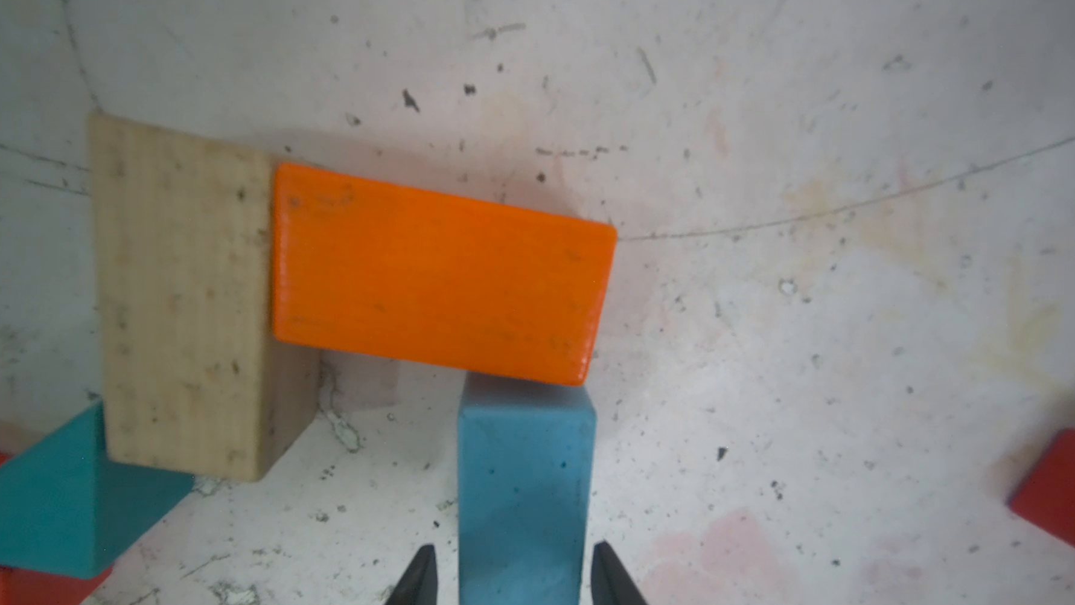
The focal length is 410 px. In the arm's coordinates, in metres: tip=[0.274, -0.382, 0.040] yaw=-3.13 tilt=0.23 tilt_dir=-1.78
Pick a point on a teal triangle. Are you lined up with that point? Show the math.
Teal triangle: at (51, 506)
Where the gripper would land: (516, 570)
Error right in the picture ≈ -0.093 m
Error up in the picture ≈ 0.022 m
Picture right, in the arm's axes = (cos(yaw), sin(yaw)) = (cos(-3.13), sin(-3.13)) = (-1.000, -0.012)
Picture up, in the arm's axes = (-sin(yaw), cos(yaw)) = (0.012, -1.000)
Move = error right × picture right + error up × picture up = -0.093 × (-1.000, -0.012) + 0.022 × (0.012, -1.000) = (0.093, -0.021) m
New position = tip + move = (0.274, -0.382) + (0.093, -0.021) = (0.367, -0.403) m
Distance to move = √(0.093² + (-0.021)²) = 0.095 m
Lined up (within 0.02 m)? 0.095 ≥ 0.02, so no
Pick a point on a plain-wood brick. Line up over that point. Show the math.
Plain-wood brick: at (183, 300)
Where the gripper would land: (516, 570)
Error right in the picture ≈ -0.059 m
Error up in the picture ≈ 0.061 m
Picture right, in the arm's axes = (cos(yaw), sin(yaw)) = (cos(-3.13), sin(-3.13)) = (-1.000, -0.012)
Picture up, in the arm's axes = (-sin(yaw), cos(yaw)) = (0.012, -1.000)
Move = error right × picture right + error up × picture up = -0.059 × (-1.000, -0.012) + 0.061 × (0.012, -1.000) = (0.060, -0.060) m
New position = tip + move = (0.274, -0.382) + (0.060, -0.060) = (0.334, -0.442) m
Distance to move = √(0.060² + (-0.060)²) = 0.085 m
Lined up to begin with (within 0.02 m)? 0.085 ≥ 0.02, so no
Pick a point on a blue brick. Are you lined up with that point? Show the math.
Blue brick: at (521, 488)
Where the gripper would land: (516, 570)
Error right in the picture ≈ 0.001 m
Error up in the picture ≈ 0.023 m
Picture right, in the arm's axes = (cos(yaw), sin(yaw)) = (cos(-3.13), sin(-3.13)) = (-1.000, -0.012)
Picture up, in the arm's axes = (-sin(yaw), cos(yaw)) = (0.012, -1.000)
Move = error right × picture right + error up × picture up = 0.001 × (-1.000, -0.012) + 0.023 × (0.012, -1.000) = (-0.001, -0.023) m
New position = tip + move = (0.274, -0.382) + (-0.001, -0.023) = (0.273, -0.405) m
Distance to move = √((-0.001)² + (-0.023)²) = 0.023 m
Lined up (within 0.02 m)? 0.023 ≥ 0.02, so no
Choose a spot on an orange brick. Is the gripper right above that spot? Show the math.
Orange brick: at (440, 273)
Where the gripper would land: (516, 570)
Error right in the picture ≈ -0.013 m
Error up in the picture ≈ 0.065 m
Picture right, in the arm's axes = (cos(yaw), sin(yaw)) = (cos(-3.13), sin(-3.13)) = (-1.000, -0.012)
Picture up, in the arm's axes = (-sin(yaw), cos(yaw)) = (0.012, -1.000)
Move = error right × picture right + error up × picture up = -0.013 × (-1.000, -0.012) + 0.065 × (0.012, -1.000) = (0.014, -0.065) m
New position = tip + move = (0.274, -0.382) + (0.014, -0.065) = (0.288, -0.447) m
Distance to move = √(0.014² + (-0.065)²) = 0.066 m
Lined up (within 0.02 m)? 0.066 ≥ 0.02, so no
